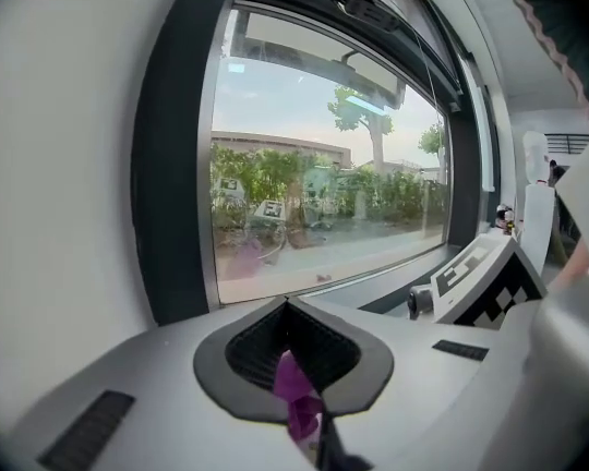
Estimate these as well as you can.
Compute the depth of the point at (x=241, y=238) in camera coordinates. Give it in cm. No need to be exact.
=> 25 centimetres
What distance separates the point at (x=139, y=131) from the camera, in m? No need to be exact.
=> 0.06 metres
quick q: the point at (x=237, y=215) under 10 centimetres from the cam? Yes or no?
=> no
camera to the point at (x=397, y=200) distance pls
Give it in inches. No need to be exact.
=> 16 inches
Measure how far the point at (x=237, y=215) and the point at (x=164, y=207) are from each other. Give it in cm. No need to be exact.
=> 16 centimetres
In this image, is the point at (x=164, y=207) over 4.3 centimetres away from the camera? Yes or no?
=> yes
